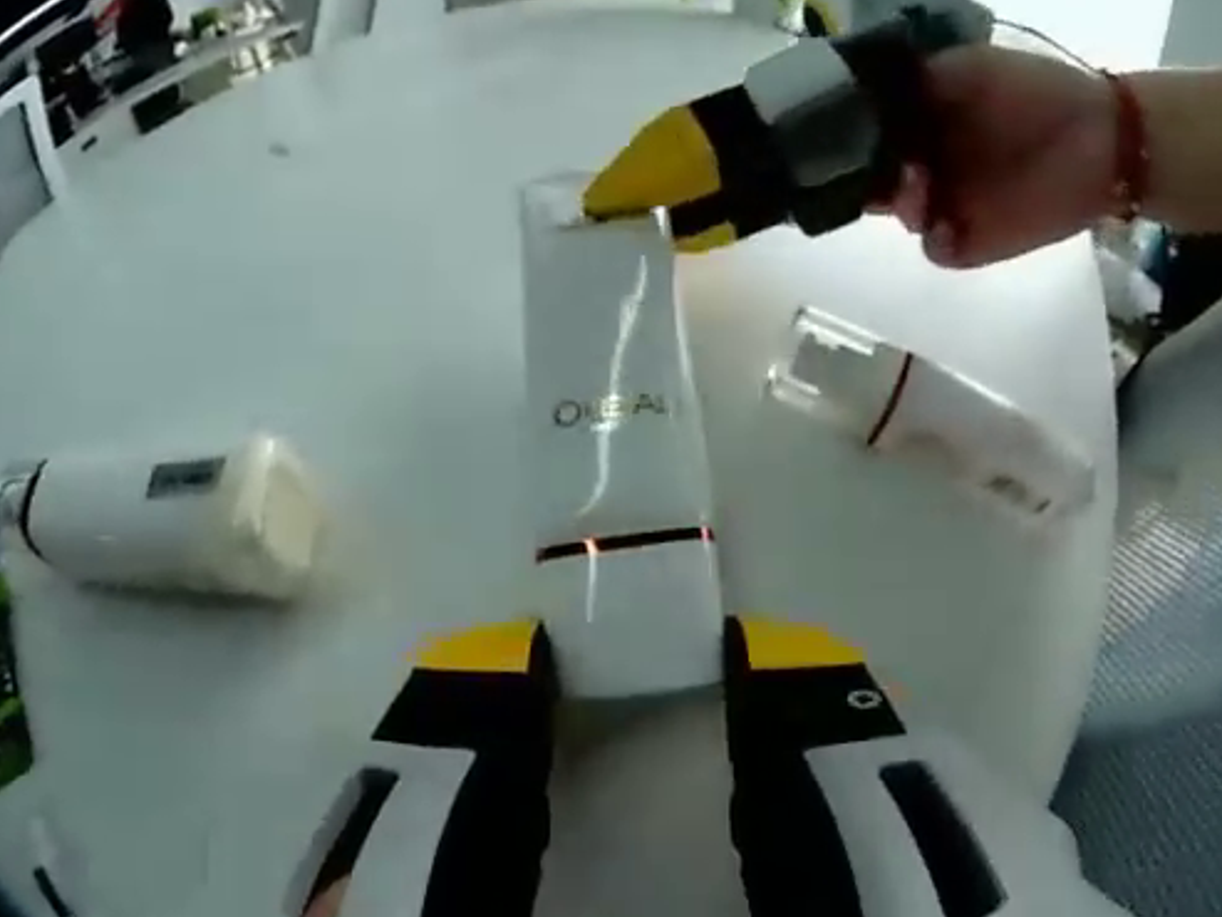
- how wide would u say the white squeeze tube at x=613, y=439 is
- approximately 4.1 centimetres
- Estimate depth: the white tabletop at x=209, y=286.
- approximately 21.4 centimetres
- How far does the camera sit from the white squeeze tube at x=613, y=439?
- approximately 12.3 centimetres
